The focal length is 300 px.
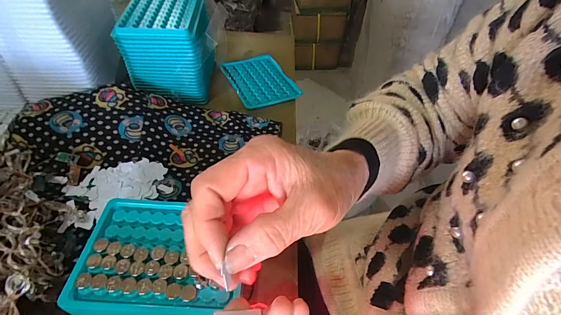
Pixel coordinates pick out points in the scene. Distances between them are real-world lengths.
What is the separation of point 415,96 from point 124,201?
29.9 centimetres

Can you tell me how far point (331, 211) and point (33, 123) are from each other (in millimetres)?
352

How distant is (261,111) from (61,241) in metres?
0.278

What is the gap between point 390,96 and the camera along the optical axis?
29.7cm

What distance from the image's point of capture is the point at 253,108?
436 millimetres

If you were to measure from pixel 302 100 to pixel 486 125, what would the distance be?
1.429 metres

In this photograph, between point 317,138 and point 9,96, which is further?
point 317,138

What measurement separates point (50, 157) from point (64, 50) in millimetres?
122

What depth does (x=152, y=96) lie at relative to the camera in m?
0.386

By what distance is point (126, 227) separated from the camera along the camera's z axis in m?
0.266

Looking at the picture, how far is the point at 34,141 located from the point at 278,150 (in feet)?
1.014

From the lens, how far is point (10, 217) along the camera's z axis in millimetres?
248

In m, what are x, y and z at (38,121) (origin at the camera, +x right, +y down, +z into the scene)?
(-0.269, -0.040, 0.335)

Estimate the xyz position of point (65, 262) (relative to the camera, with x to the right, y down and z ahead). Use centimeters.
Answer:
(-19.0, 9.3, 26.7)

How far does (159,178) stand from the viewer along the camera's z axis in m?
0.333

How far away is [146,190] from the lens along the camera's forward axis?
0.317 m

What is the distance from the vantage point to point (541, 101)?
176 mm

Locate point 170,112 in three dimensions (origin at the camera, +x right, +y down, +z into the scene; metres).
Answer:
(-0.140, -0.057, 0.382)

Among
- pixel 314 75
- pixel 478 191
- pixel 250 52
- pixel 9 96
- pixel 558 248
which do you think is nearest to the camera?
pixel 558 248

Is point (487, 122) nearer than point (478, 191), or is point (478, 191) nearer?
point (478, 191)

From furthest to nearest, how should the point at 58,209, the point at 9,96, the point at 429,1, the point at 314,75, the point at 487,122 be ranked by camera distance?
the point at 314,75 → the point at 429,1 → the point at 9,96 → the point at 58,209 → the point at 487,122

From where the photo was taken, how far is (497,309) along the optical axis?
4.67 inches

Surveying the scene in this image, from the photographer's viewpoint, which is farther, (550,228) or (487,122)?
(487,122)
